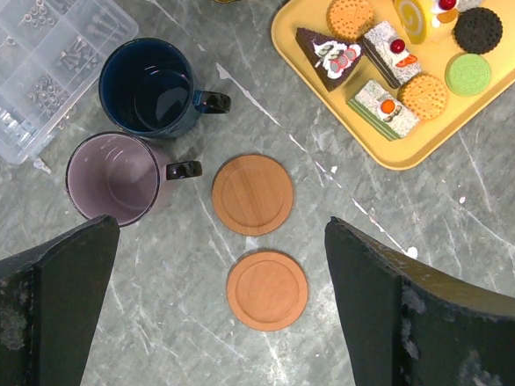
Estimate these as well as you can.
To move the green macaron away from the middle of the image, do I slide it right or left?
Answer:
Right
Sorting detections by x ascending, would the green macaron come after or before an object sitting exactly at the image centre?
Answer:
After
